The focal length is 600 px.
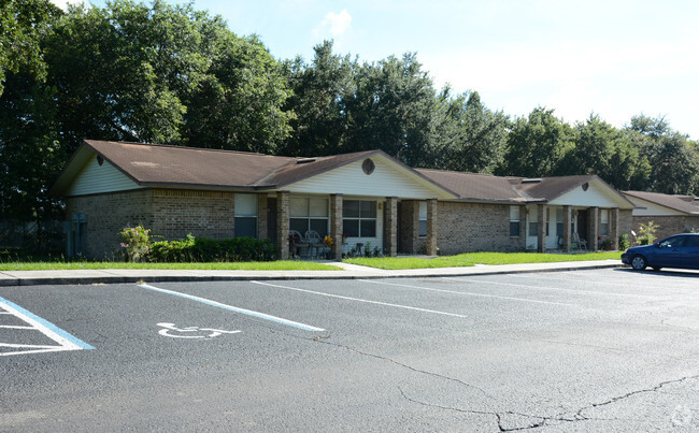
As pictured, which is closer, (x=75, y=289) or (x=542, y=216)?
(x=75, y=289)

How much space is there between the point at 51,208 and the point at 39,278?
18850mm

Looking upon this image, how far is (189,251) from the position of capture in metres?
20.5

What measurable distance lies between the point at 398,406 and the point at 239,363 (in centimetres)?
222

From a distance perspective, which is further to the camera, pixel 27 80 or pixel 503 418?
pixel 27 80

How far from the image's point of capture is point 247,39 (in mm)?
44656

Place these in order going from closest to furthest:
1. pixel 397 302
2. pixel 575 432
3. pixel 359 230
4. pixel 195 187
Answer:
1. pixel 575 432
2. pixel 397 302
3. pixel 195 187
4. pixel 359 230

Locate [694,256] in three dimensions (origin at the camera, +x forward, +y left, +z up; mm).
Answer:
(22391, -12804, -1478)

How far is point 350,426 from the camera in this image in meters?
4.93

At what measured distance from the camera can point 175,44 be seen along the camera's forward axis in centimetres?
3409

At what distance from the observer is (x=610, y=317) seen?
11.0m

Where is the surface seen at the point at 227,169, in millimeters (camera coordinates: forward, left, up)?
(24688, 4999, 1938)

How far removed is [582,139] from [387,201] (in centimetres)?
4162

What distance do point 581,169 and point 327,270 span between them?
159 ft

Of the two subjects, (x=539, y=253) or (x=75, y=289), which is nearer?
(x=75, y=289)

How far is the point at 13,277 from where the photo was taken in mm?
13164

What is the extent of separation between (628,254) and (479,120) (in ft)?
104

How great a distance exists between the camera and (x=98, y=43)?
104 feet

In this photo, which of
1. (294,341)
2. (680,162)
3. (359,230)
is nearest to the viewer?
(294,341)

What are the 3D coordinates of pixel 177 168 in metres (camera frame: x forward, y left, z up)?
(23.05, 6.56, 1.85)

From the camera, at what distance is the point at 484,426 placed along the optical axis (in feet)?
16.4

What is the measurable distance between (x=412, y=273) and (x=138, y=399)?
14439 millimetres

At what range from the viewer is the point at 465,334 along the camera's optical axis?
8945mm
